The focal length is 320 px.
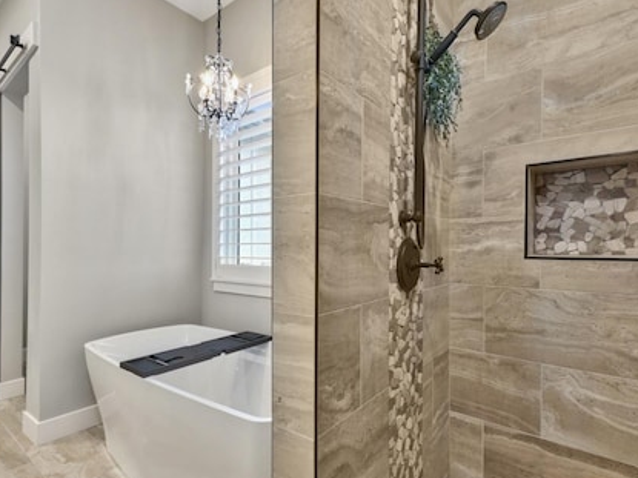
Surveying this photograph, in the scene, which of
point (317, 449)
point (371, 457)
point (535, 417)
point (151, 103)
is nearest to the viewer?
point (317, 449)

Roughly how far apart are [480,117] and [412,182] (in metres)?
0.68

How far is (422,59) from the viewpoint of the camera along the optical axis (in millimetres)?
1193

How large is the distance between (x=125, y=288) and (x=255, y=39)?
5.16 feet

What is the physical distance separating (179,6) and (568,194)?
6.99 ft

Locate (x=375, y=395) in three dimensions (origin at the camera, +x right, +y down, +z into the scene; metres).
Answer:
(0.17, 0.49, 1.00)

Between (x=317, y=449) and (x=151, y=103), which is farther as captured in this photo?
(x=151, y=103)

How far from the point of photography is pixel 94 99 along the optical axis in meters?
1.76

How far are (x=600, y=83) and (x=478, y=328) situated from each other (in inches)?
45.6

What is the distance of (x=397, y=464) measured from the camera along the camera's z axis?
1.17 m

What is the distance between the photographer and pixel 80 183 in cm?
176

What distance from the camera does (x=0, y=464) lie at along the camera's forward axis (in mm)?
1414

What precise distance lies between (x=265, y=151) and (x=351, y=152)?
77cm

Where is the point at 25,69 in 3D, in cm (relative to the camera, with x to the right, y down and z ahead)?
(-185, -106, 186)

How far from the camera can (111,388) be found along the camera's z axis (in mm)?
1582

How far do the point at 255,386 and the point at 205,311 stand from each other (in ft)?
1.78

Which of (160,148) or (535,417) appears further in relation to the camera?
(160,148)

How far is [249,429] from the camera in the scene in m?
1.08

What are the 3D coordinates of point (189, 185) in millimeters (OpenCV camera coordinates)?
(-741, -302, 1738)

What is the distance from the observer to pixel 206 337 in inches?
75.6

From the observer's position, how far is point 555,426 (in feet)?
4.71

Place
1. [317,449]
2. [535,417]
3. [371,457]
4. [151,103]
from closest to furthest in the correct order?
[317,449] → [371,457] → [535,417] → [151,103]
